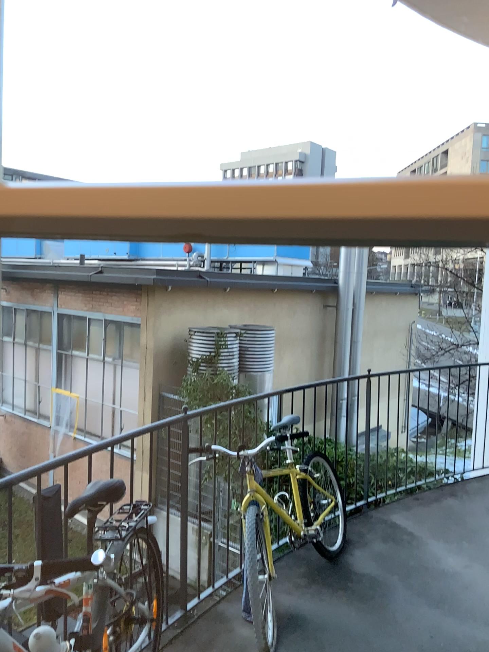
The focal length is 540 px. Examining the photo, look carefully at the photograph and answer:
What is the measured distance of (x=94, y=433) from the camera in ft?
3.20

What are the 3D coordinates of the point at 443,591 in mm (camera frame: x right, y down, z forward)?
(262, 357, 711)

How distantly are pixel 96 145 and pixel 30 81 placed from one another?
7.0 inches

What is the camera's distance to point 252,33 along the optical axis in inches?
68.0

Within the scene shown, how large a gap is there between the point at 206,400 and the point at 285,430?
92 centimetres

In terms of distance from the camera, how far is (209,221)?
30 cm

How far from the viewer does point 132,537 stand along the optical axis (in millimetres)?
1211

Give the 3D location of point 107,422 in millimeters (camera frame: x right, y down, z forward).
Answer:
(-262, 199, 1040)

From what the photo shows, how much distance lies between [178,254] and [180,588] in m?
0.91

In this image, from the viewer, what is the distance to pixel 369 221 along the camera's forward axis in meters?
0.27

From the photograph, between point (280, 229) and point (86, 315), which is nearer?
point (280, 229)

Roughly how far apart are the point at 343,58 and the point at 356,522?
2.79 meters

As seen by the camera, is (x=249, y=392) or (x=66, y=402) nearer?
(x=66, y=402)

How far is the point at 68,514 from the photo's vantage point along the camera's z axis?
3.02 feet

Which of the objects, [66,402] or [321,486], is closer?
[321,486]

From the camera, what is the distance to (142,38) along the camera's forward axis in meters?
1.11

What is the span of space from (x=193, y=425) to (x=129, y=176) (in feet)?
2.36

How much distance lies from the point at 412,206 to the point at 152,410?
1094mm

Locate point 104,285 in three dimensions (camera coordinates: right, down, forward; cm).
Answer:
(-26, -6, 102)

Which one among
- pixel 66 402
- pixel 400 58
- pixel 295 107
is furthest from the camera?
pixel 400 58

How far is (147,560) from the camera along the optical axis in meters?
1.28

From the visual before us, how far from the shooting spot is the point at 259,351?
1890 mm

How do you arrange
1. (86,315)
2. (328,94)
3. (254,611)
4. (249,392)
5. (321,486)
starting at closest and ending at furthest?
(321,486), (86,315), (249,392), (254,611), (328,94)
